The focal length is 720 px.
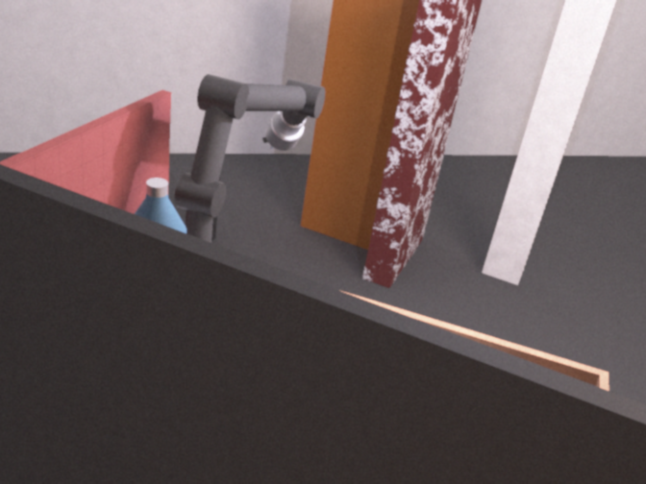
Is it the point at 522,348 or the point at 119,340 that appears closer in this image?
the point at 119,340

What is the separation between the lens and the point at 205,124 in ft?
4.18

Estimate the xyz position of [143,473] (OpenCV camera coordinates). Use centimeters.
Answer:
(-17.6, 22.8, 71.7)

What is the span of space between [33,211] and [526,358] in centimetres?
80.0

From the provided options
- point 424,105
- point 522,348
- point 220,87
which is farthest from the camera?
point 424,105

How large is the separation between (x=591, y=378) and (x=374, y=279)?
1859mm

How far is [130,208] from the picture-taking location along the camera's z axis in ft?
4.54

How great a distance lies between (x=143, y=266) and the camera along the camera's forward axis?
1.934 ft

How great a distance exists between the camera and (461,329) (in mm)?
1162

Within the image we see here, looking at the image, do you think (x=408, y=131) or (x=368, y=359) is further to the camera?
(x=408, y=131)

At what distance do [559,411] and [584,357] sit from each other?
243.3 centimetres

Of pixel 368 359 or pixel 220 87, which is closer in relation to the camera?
pixel 368 359

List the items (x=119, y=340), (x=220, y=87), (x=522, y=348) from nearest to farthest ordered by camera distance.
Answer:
1. (x=119, y=340)
2. (x=522, y=348)
3. (x=220, y=87)

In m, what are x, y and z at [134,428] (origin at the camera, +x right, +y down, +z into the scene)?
(-0.179, 0.177, 0.691)

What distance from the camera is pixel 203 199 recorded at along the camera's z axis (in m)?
1.27

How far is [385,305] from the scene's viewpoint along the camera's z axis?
118.9 cm

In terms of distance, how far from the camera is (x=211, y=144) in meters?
1.27

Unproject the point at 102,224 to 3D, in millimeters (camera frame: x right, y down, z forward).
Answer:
(-177, -14, 587)

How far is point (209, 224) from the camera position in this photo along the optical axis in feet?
4.34

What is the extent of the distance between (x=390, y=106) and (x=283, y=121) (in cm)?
140.1

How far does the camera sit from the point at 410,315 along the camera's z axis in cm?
117.6

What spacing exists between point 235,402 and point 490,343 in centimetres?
63.2

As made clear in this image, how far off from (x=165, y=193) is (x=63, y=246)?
1.407 ft
